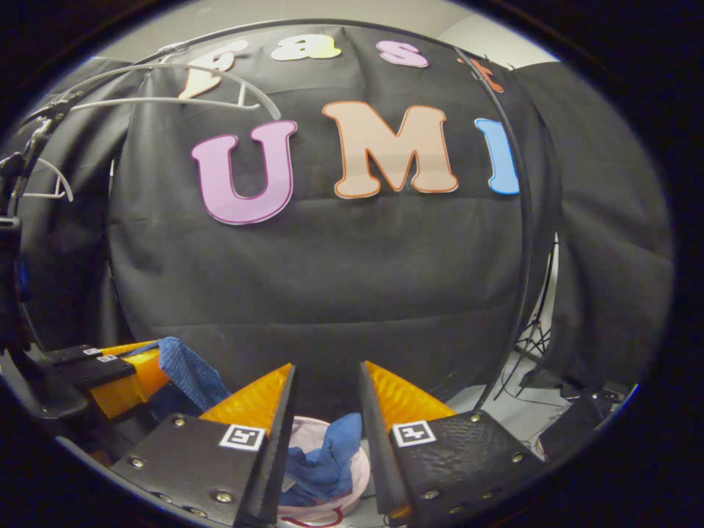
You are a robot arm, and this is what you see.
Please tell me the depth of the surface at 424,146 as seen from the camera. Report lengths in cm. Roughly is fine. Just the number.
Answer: 53
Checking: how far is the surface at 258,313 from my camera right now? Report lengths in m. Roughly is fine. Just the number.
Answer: 0.58
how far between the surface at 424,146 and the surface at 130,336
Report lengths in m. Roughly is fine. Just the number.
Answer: 1.15
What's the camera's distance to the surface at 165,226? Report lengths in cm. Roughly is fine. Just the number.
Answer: 49
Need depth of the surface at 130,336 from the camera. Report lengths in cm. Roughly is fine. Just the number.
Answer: 49
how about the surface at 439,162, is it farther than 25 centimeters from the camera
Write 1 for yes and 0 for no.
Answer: 1
